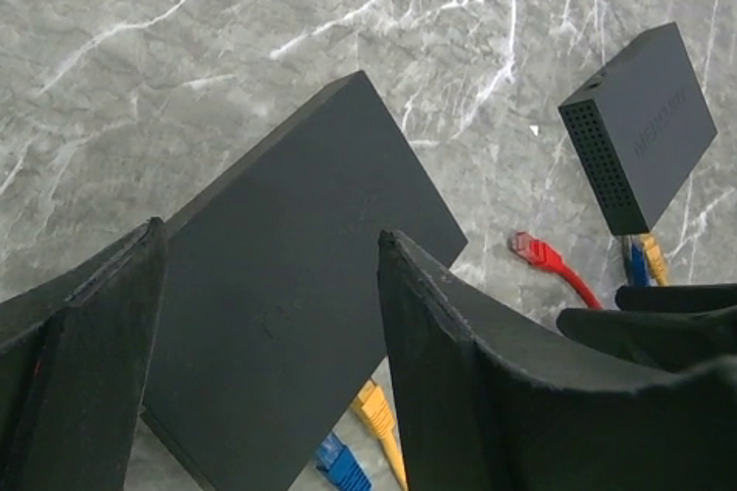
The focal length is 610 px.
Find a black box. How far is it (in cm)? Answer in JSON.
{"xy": [271, 327], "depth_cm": 22.2}
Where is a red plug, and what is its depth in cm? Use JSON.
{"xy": [533, 250], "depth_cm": 34.6}
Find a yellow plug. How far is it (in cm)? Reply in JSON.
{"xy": [370, 408], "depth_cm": 25.6}
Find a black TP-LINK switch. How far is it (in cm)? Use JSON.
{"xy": [640, 124], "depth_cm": 41.0}
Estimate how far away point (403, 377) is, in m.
0.12
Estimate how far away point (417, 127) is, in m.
0.32
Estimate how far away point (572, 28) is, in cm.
42.8
